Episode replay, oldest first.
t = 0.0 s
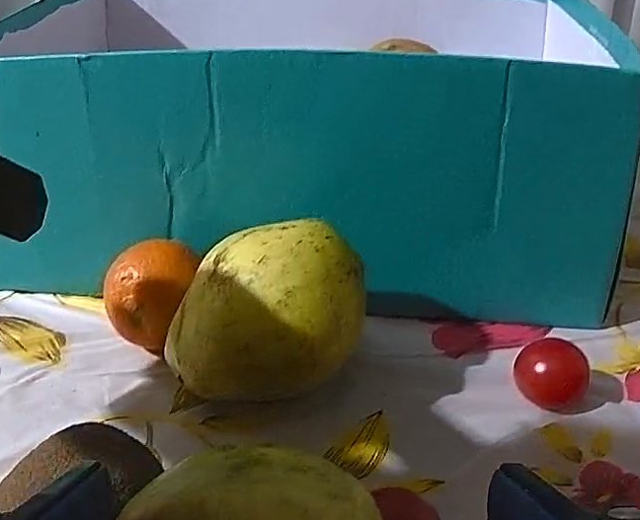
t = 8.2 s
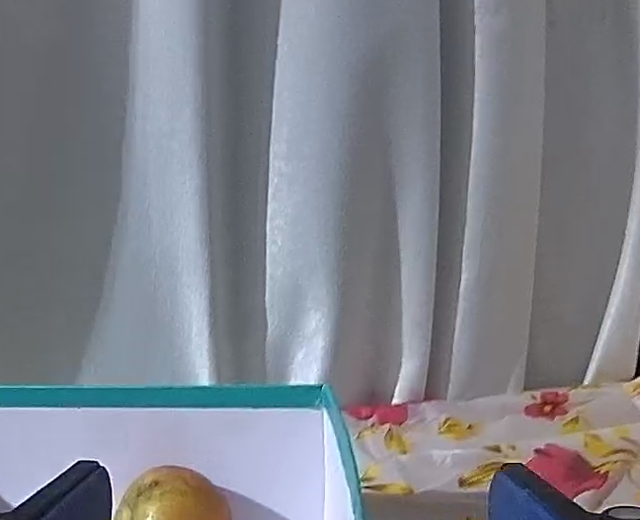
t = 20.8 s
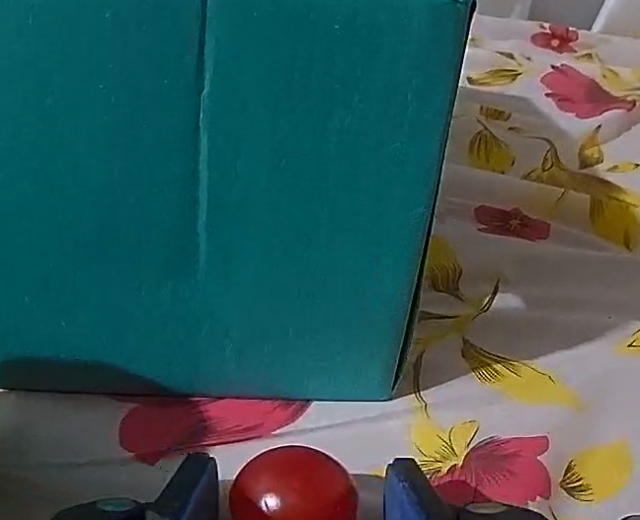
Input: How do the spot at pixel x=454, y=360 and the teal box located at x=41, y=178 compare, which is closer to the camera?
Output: the teal box located at x=41, y=178
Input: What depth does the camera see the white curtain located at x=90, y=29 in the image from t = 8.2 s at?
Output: ~50.7 cm
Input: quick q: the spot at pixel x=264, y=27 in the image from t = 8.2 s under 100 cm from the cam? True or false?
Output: true
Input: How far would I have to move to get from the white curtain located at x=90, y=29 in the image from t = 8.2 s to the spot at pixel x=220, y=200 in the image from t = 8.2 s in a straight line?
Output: ~16.4 cm
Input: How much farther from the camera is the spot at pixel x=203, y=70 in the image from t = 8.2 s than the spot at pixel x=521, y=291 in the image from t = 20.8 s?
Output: 27.2 cm
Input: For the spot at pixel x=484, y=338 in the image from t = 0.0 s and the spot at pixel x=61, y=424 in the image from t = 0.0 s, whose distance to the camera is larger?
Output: the spot at pixel x=484, y=338 in the image from t = 0.0 s
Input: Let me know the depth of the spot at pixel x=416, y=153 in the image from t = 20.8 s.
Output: ~15.8 cm
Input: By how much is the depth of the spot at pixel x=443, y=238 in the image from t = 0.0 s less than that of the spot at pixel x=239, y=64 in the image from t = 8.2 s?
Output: 26.5 cm
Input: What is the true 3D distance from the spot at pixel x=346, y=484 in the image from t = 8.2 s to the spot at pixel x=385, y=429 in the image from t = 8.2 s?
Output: ~26.8 cm
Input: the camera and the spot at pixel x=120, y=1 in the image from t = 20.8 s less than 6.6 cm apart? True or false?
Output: false
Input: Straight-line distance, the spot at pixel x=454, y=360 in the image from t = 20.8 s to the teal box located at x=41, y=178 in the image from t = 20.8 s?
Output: ~12.9 cm
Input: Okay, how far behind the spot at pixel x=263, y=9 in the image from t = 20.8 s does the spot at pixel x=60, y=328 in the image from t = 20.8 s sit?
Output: ~3.6 cm
